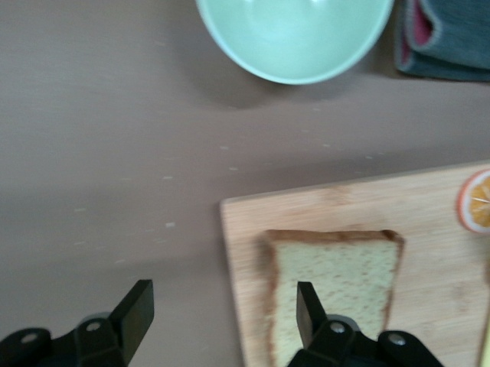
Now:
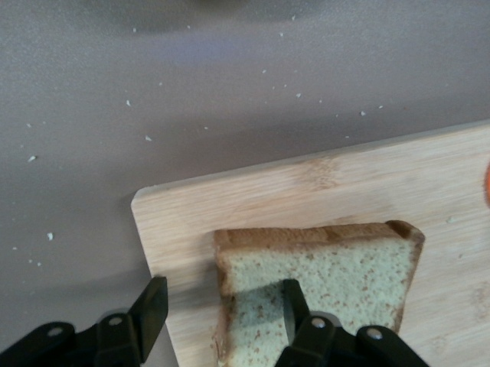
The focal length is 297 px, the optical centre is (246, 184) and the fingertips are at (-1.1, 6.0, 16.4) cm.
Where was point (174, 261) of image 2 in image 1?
[244, 244]
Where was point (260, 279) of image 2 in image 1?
[295, 261]
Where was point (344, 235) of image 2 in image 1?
[350, 236]
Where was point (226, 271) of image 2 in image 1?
[273, 253]
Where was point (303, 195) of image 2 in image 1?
[326, 208]
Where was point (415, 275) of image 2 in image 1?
[403, 269]
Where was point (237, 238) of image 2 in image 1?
[282, 234]
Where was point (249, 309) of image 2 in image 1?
[287, 280]
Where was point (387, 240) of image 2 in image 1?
[378, 241]
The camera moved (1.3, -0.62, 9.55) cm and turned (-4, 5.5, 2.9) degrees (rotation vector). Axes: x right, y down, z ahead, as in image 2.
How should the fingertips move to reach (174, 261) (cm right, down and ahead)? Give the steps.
In image 1: (244, 244)
Lens distortion: small
With the camera's turn undone = (244, 244) rotated by (4, -5.5, -2.9) degrees = (218, 224)
Parallax in x = 218 - 174 = 44 px
Pixels from centre = 218 - 246 = -28 px
Depth = (focal length · move right - pixels from centre · move ahead) / parallax = (297 · 1.3 - (-28) · 9.55) / 44 = (386.1 - (-267.4)) / 44 = 653.5 / 44 = 14.9 cm
Right of the camera = (x - centre x) · depth / focal length = (174 - 246) · 14.9 / 297 = -3.6 cm
Down from the camera = (y - centre y) · depth / focal length = (261 - 184) · 14.9 / 297 = 3.9 cm
From the fingertips = (right, down, depth) - fingertips = (-3.6, 3.9, 14.9) - (-1.1, 6.0, 16.4) = (-2.5, -2.1, -1.5) cm
Is that point where the fingertips would close? no
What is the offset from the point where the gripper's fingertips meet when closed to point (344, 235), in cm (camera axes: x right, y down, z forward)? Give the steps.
In image 1: (350, 236)
Lens distortion: small
With the camera's turn undone = (350, 236) rotated by (4, -5.5, -2.9) degrees = (320, 209)
Parallax in y = 209 - 235 = -26 px
Pixels from centre = 209 - 184 = 25 px
Depth = (focal length · move down - pixels from centre · move ahead) / parallax = (297 · (-0.62) - 25 · 9.55) / (-26) = (-184.14 - 238.75) / (-26) = -422.89 / (-26) = 16.3 cm
Right of the camera = (x - centre x) · depth / focal length = (344 - 246) · 16.3 / 297 = 5.4 cm
Down from the camera = (y - centre y) · depth / focal length = (235 - 184) · 16.3 / 297 = 2.8 cm
From the fingertips = (right, down, depth) - fingertips = (5.4, 2.8, 16.3) - (-1.1, 6.0, 16.4) = (6.5, -3.2, -0.1) cm
Is that point where the fingertips would close? no
